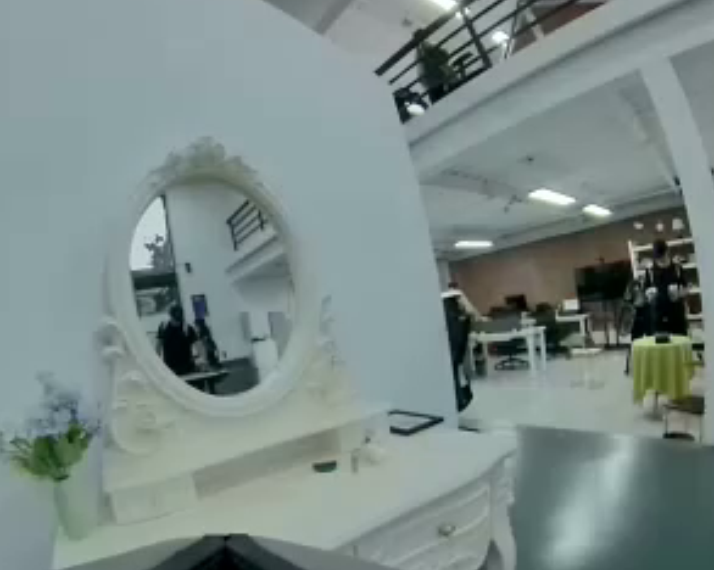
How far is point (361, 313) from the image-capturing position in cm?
116.4

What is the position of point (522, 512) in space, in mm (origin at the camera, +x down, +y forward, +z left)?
(1087, 1677, -905)

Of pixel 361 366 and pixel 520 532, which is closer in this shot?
pixel 361 366

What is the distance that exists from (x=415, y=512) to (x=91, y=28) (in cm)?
138.8

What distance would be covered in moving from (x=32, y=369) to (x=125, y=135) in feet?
1.98

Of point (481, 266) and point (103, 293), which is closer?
point (103, 293)

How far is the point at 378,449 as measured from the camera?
2.748ft

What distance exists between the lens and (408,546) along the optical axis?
23.43 inches

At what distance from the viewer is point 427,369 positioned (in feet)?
4.53

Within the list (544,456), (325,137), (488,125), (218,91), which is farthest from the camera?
(488,125)

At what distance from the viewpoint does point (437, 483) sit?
26.26 inches

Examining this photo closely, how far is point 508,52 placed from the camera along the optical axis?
3081mm

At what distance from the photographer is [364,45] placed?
469.6 centimetres

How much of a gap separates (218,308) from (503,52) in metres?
3.49

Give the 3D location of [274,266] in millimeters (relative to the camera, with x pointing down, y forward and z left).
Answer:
(-54, 1015, 225)

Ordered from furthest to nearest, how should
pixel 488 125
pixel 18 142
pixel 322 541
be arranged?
pixel 488 125, pixel 18 142, pixel 322 541

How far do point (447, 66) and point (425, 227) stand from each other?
281.8 centimetres

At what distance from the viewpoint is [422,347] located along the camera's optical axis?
1.38m

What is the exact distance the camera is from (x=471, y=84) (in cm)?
308.2

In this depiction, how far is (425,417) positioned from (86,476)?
0.93 m

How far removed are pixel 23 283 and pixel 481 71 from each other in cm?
355.5

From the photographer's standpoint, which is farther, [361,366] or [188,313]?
[361,366]

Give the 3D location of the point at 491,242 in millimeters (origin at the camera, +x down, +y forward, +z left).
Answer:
(-670, 5889, -2053)
